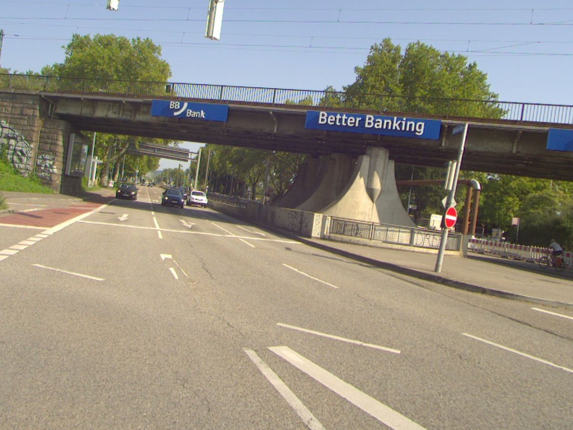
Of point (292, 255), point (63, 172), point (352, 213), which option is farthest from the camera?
point (63, 172)

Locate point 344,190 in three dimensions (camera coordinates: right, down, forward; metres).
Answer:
(3.49, -1.40, 27.65)

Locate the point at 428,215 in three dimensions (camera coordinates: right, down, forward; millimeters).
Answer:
(18660, -16, 60254)

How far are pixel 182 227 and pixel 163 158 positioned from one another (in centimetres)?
5273

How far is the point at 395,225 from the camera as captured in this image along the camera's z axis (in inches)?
947

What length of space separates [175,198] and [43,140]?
36.5ft

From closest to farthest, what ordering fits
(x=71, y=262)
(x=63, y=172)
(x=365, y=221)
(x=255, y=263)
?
1. (x=71, y=262)
2. (x=255, y=263)
3. (x=365, y=221)
4. (x=63, y=172)

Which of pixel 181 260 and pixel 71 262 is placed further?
pixel 181 260

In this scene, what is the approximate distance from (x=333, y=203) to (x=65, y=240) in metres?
14.6

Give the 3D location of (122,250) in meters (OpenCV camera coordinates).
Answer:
(-3.77, 0.79, 10.47)

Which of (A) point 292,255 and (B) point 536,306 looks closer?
(B) point 536,306

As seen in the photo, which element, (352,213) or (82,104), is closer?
(352,213)

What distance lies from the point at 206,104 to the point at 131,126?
788 centimetres

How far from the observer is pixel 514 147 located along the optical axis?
71.6 ft

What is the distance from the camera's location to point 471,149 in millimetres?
22485

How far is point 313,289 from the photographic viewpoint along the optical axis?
890 centimetres

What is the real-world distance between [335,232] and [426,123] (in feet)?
22.9

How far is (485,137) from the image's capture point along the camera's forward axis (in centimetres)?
2230

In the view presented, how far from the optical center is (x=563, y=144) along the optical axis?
20204 millimetres

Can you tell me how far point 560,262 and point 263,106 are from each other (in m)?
18.8

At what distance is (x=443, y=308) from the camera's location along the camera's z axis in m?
8.77

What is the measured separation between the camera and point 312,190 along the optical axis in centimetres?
2804

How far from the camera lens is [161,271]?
8.59 meters
